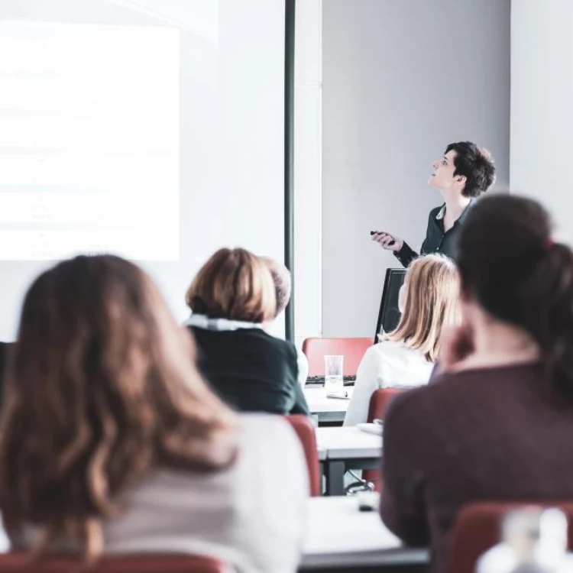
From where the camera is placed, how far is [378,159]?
1127 cm

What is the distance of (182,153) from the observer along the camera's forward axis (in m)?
9.30

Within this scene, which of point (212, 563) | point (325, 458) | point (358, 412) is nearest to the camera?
point (212, 563)

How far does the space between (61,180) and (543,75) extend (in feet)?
11.1

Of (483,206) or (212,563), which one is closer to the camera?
(212,563)

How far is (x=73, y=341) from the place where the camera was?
2.23m

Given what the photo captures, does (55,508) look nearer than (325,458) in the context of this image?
Yes

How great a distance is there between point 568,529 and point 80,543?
643 millimetres

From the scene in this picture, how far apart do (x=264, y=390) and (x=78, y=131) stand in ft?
15.0

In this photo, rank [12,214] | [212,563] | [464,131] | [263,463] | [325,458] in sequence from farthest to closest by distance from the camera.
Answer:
1. [464,131]
2. [12,214]
3. [325,458]
4. [263,463]
5. [212,563]

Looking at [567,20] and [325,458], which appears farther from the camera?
[567,20]

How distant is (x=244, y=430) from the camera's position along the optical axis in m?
2.42

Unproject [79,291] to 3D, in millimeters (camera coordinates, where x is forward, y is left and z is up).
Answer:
(2301, 278, -7)

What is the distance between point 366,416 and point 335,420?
29.1 inches

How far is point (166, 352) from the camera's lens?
2.29 metres

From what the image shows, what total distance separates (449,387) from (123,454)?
66 cm

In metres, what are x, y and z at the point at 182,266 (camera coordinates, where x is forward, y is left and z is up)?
(9.39, 0.57, 0.11)

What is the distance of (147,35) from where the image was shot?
9.14 meters

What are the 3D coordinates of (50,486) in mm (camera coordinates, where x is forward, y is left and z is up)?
(2174, 299, -253)

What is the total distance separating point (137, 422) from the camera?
86.5 inches

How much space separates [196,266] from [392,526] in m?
6.67

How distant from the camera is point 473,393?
8.63 feet

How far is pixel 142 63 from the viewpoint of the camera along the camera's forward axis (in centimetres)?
912
